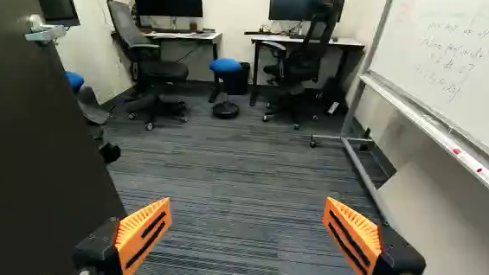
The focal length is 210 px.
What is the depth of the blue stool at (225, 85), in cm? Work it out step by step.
True size: about 63.1 cm
Edges: (225, 58), (225, 118)
Size in pixels = 118 - 58 = 60 px
Depth = focal length * true size / size in pixels = 210 * 63.1 / 60 = 220.8 cm
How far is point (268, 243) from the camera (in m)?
1.169
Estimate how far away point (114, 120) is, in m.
2.261
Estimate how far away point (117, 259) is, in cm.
11.7
